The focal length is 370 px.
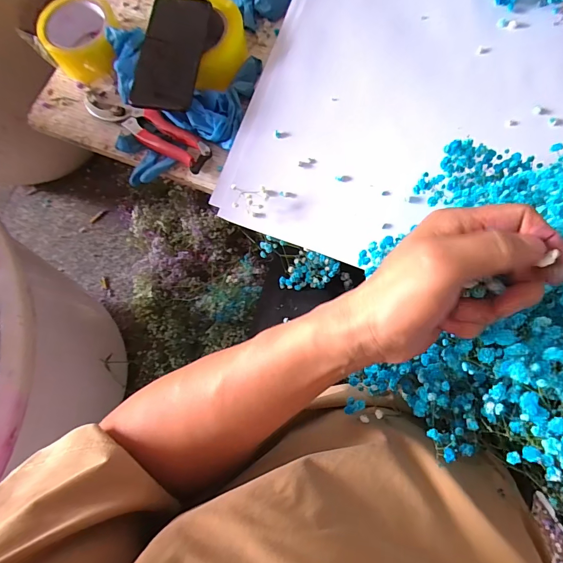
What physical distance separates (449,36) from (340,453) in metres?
0.555

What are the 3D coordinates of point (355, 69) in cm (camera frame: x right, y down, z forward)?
(10.1, -28.6, 50.0)

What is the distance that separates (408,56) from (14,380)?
2.175 ft

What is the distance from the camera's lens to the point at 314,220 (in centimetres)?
44.7

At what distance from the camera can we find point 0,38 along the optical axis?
80.1 cm

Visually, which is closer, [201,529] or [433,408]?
[201,529]

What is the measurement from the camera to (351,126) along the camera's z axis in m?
0.480

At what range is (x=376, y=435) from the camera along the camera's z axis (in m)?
0.281

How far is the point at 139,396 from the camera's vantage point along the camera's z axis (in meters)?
0.276

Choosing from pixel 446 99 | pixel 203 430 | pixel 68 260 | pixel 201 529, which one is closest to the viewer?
pixel 201 529

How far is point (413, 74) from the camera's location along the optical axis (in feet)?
1.609

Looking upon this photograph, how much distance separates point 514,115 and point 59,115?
0.622 m

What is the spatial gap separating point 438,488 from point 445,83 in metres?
0.483

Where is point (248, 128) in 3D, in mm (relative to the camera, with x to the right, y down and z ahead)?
(-42, -197, 484)

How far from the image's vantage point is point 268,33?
551 millimetres

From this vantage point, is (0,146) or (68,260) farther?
(68,260)

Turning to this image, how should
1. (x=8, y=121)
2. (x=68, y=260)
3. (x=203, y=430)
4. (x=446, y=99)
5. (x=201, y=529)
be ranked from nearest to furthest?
1. (x=201, y=529)
2. (x=203, y=430)
3. (x=446, y=99)
4. (x=8, y=121)
5. (x=68, y=260)

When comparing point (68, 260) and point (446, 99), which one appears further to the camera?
point (68, 260)

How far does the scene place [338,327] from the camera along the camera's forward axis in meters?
0.217

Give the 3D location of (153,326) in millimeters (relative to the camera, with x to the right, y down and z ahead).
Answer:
(-351, 125, 1030)

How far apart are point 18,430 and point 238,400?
393mm

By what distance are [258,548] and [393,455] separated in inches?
5.00

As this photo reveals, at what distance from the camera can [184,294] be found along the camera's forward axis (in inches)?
42.25
